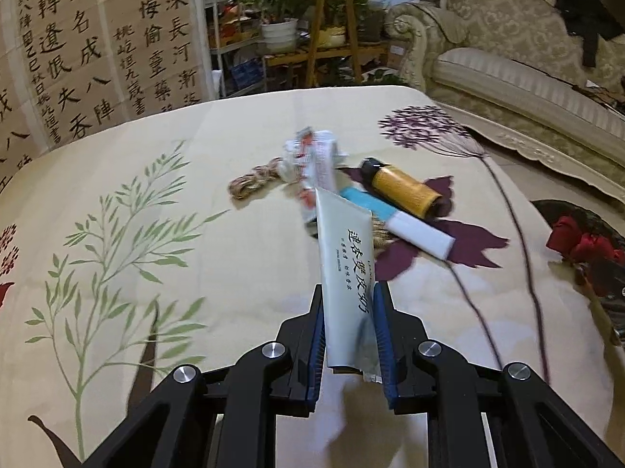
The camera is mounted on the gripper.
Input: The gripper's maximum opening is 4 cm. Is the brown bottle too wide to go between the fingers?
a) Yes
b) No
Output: b)
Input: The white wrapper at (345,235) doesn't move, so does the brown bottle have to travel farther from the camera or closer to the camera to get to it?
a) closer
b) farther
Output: a)
